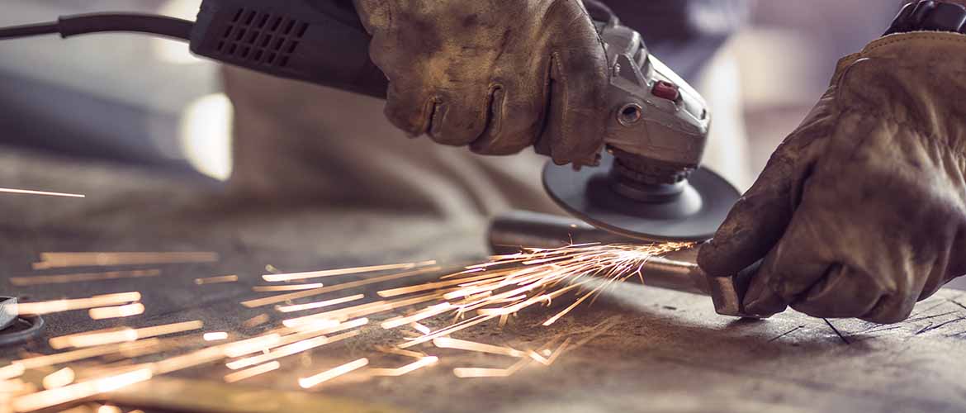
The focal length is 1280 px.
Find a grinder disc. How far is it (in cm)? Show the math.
Pixel: (640, 214)
Opposite edges: (546, 191), (726, 215)
Size in the image = √((726 − 546)² + (215 − 191)²) = 182 px
Real size ≈ 11.6 cm
Distance from the camera = focal length × real size / size in the image = 1280 × 11.6 / 182 = 81.6 cm
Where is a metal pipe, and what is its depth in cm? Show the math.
Pixel: (655, 269)
Opposite edges: (494, 219), (757, 315)
Size in the image = √((757 − 494)² + (315 − 219)²) = 280 px
Real size ≈ 18.5 cm
Distance from the camera = focal length × real size / size in the image = 1280 × 18.5 / 280 = 84.6 cm
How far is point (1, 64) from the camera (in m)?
1.117
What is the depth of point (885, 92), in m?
0.694
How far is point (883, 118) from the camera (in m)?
0.685
